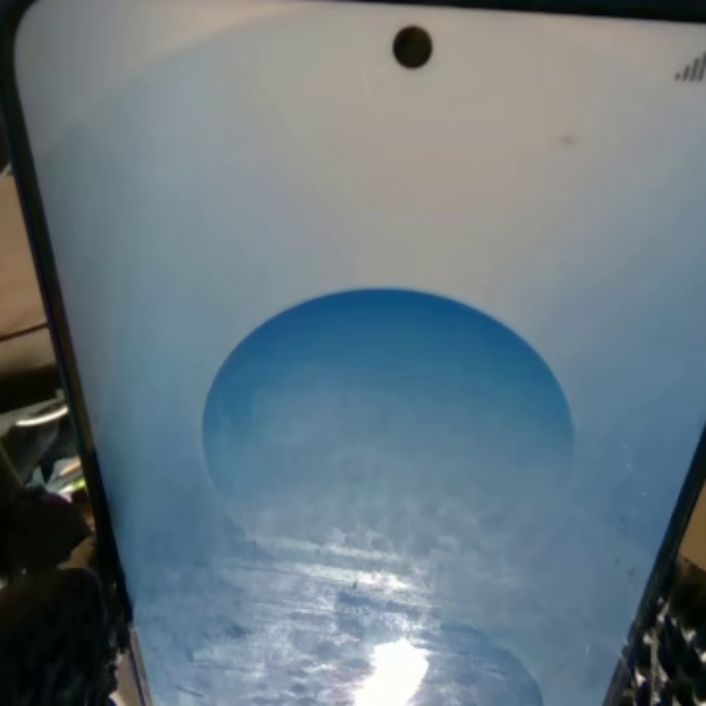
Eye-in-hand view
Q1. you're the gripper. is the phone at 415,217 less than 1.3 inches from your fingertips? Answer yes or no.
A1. No.

